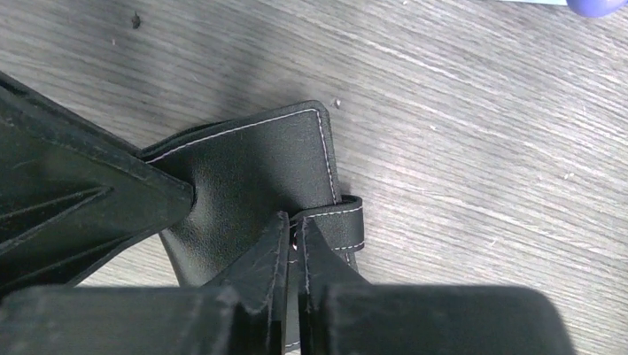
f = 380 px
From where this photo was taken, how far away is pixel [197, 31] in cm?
Its depth is about 15.6 centimetres.

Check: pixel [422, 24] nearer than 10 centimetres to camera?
No.

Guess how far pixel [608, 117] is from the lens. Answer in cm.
Close to 18.2 centimetres.

